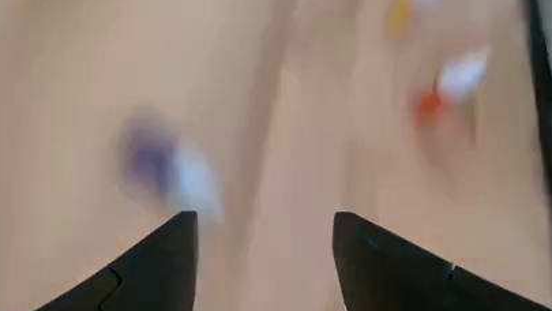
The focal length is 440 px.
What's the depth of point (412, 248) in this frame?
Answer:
85 millimeters
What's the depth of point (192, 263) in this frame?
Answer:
95 millimeters
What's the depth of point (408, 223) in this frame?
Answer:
257 millimeters
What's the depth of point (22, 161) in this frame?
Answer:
184 millimeters
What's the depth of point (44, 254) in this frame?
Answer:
174 millimeters
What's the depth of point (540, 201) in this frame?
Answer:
308 millimeters
